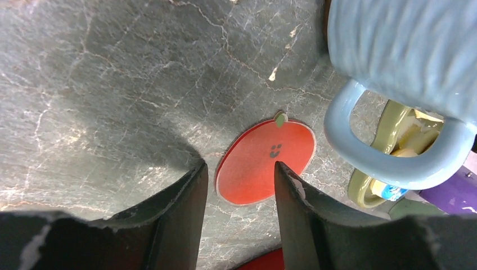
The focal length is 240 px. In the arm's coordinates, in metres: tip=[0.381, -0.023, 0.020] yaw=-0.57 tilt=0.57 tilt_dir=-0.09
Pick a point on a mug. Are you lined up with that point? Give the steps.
Mug: at (403, 42)
Spot straight below the gripper: (230, 156)
Error right in the picture ≈ 0.049 m
Error up in the picture ≈ 0.078 m
Picture right, in the arm's axes = (cos(yaw), sin(yaw)) = (cos(-0.57), sin(-0.57)) = (0.842, -0.540)
Picture up, in the arm's axes = (-sin(yaw), cos(yaw)) = (0.540, 0.842)
Move = error right × picture right + error up × picture up = 0.049 × (0.842, -0.540) + 0.078 × (0.540, 0.842) = (0.083, 0.039) m
Target = tip + move = (0.381, -0.023) + (0.083, 0.039) = (0.464, 0.016) m
Distance to move = √(0.083² + 0.039²) = 0.092 m
Lined up (within 0.02 m)? 0.092 ≥ 0.02, so no
